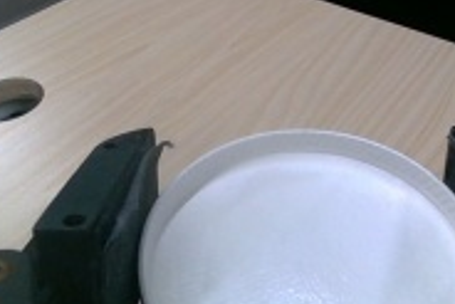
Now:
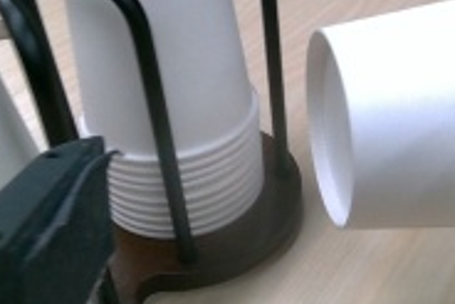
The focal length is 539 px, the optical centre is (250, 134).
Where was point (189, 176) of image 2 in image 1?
out of view
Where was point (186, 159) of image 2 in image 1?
out of view
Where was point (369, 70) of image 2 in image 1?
out of view
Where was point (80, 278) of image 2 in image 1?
on the gripper
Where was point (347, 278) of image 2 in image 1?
out of view
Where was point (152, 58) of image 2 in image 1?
out of view
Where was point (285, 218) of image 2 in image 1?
out of view
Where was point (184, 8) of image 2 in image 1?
out of view
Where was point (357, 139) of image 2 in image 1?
out of view
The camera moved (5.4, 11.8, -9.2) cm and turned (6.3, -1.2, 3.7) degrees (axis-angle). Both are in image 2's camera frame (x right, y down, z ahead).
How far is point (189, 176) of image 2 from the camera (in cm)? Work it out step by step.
Match in image 1: out of view, so can't triangulate
Depth by eye ~ 20.8 cm
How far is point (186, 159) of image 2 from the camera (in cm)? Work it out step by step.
Match in image 1: out of view, so can't triangulate
Depth by eye ~ 20.3 cm
